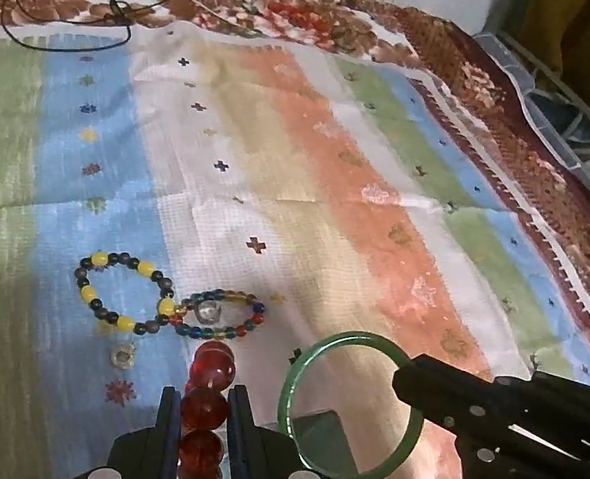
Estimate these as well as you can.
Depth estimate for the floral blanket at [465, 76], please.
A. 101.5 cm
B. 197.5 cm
A

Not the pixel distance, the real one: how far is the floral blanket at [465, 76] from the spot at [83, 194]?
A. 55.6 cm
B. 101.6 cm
B

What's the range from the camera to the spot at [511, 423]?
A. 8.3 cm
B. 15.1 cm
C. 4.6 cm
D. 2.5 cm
B

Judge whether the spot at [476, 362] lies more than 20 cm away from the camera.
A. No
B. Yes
B

